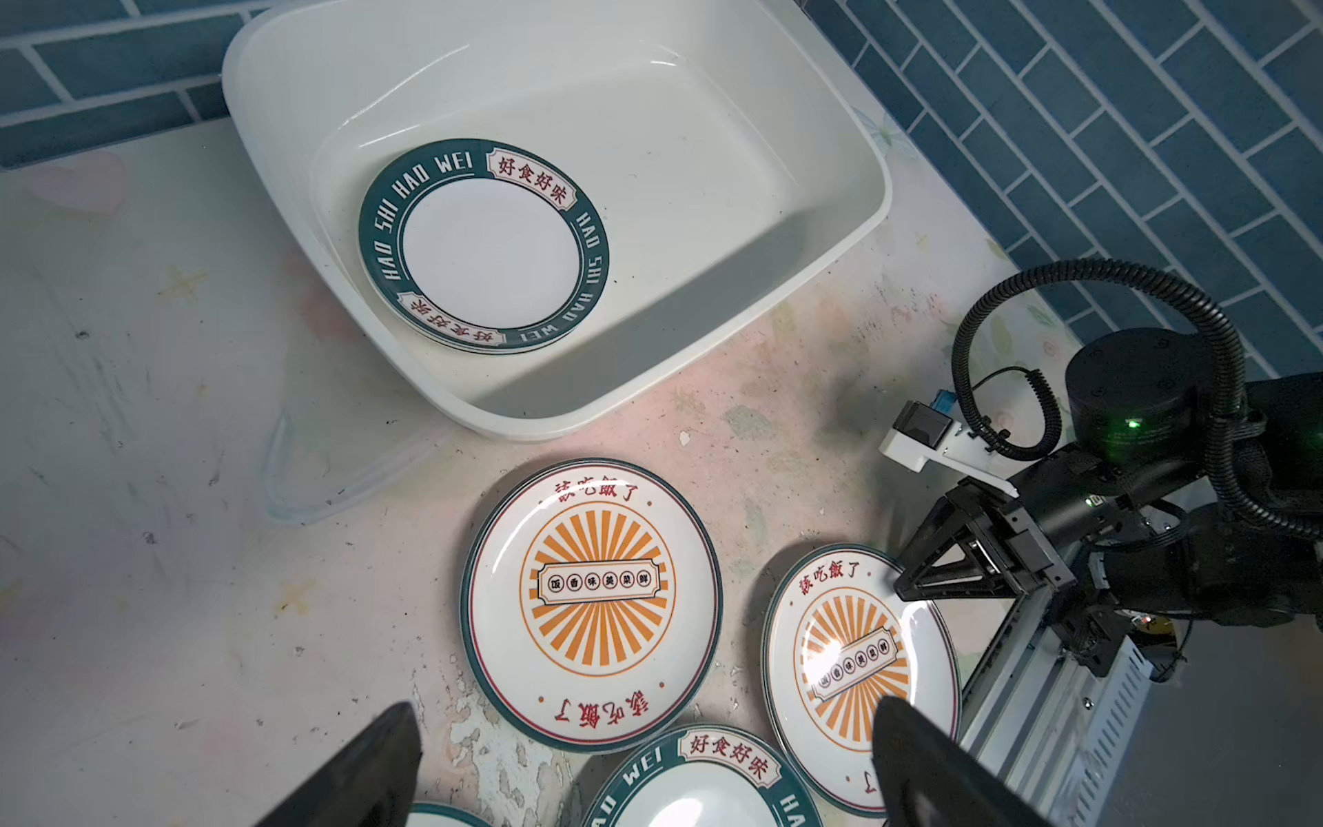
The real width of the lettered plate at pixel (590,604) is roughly 7.0 inches.
